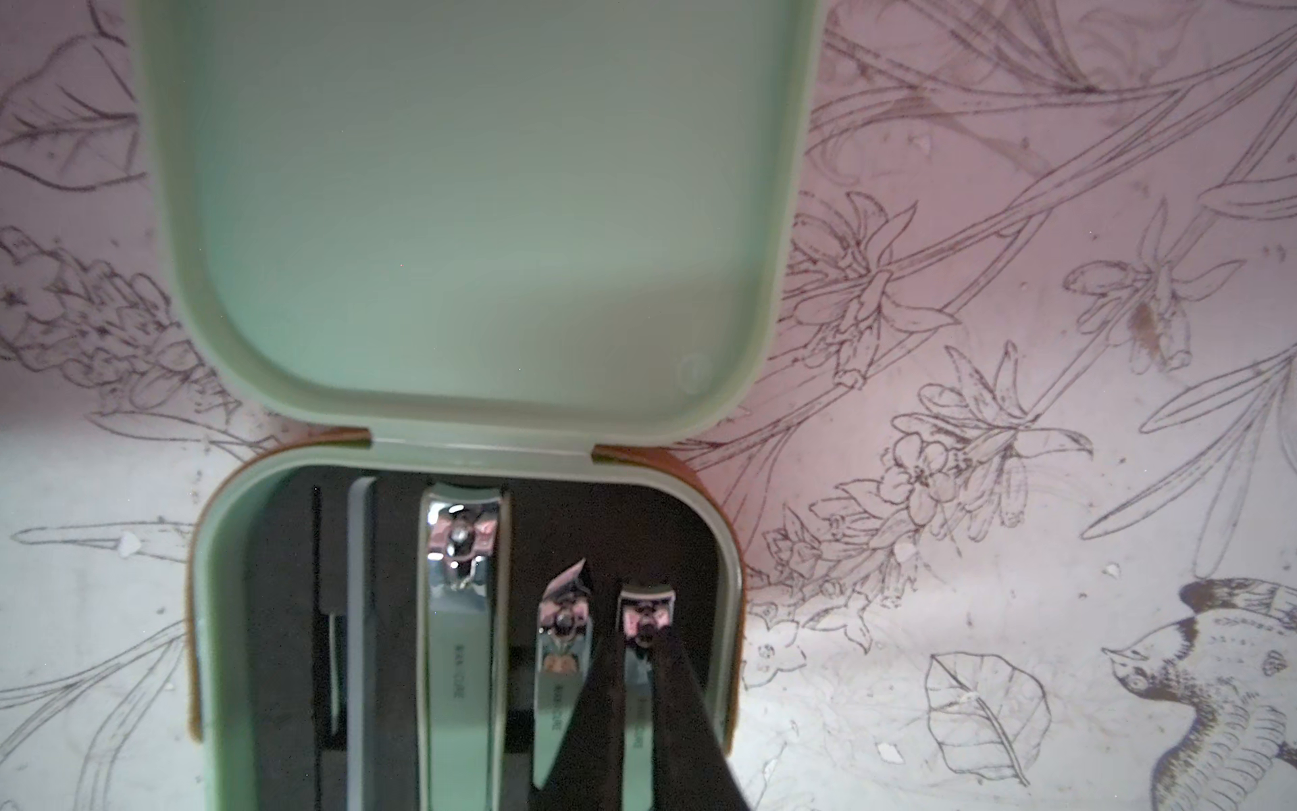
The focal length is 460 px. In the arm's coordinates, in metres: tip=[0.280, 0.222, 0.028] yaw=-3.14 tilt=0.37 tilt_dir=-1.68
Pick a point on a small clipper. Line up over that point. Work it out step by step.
Small clipper: pixel (646, 616)
Going straight down, the gripper lands at: (642, 655)
Error right in the picture ~ 0.001 m
Error up in the picture ~ 0.006 m
Picture right, in the arm's axes = (cos(yaw), sin(yaw)) = (cos(-3.14), sin(-3.14)) = (-1.000, -0.002)
Picture up, in the arm's axes = (-sin(yaw), cos(yaw)) = (0.002, -1.000)
Move = error right * picture right + error up * picture up = 0.001 * (-1.000, -0.002) + 0.006 * (0.002, -1.000) = (-0.001, -0.006) m
New position = tip + move = (0.280, 0.222) + (-0.001, -0.006) = (0.279, 0.216) m
Distance to move = sqrt((-0.001)**2 + (-0.006)**2) = 0.006 m
Already lined up (within 0.02 m)? 0.006 < 0.02, so yes
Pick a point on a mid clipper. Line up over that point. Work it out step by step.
Mid clipper: pixel (563, 632)
Going straight down, the gripper lands at: (642, 655)
Error right in the picture ~ -0.017 m
Error up in the picture ~ 0.002 m
Picture right, in the arm's axes = (cos(yaw), sin(yaw)) = (cos(-3.14), sin(-3.14)) = (-1.000, -0.002)
Picture up, in the arm's axes = (-sin(yaw), cos(yaw)) = (0.002, -1.000)
Move = error right * picture right + error up * picture up = -0.017 * (-1.000, -0.002) + 0.002 * (0.002, -1.000) = (0.017, -0.002) m
New position = tip + move = (0.280, 0.222) + (0.017, -0.002) = (0.297, 0.220) m
Distance to move = sqrt(0.017**2 + (-0.002)**2) = 0.017 m
Already lined up (within 0.02 m)? 0.017 < 0.02, so yes
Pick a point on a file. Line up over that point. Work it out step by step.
File: pixel (361, 632)
Going straight down, the gripper lands at: (642, 655)
Error right in the picture ~ -0.059 m
Error up in the picture ~ 0.003 m
Picture right, in the arm's axes = (cos(yaw), sin(yaw)) = (cos(-3.14), sin(-3.14)) = (-1.000, -0.002)
Picture up, in the arm's axes = (-sin(yaw), cos(yaw)) = (0.002, -1.000)
Move = error right * picture right + error up * picture up = -0.059 * (-1.000, -0.002) + 0.003 * (0.002, -1.000) = (0.059, -0.003) m
New position = tip + move = (0.280, 0.222) + (0.059, -0.003) = (0.339, 0.219) m
Distance to move = sqrt(0.059**2 + (-0.003)**2) = 0.059 m
Already lined up (within 0.02 m)? 0.059 >= 0.02, so no
